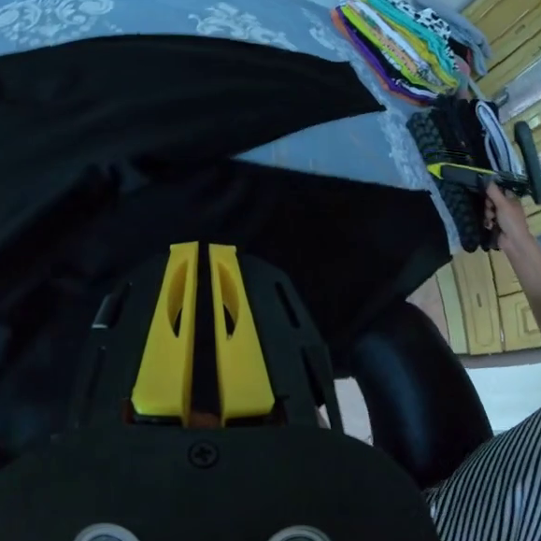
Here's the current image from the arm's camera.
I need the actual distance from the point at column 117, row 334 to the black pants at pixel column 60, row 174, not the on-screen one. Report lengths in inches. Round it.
Close to 10 in.
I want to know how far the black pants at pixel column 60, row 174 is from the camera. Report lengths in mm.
200 mm or so.
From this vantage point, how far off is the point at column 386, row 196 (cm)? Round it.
It's about 53 cm away.
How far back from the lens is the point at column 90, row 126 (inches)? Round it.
It's 9 in away.
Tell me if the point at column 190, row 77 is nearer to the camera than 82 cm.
yes
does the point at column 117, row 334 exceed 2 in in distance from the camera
yes
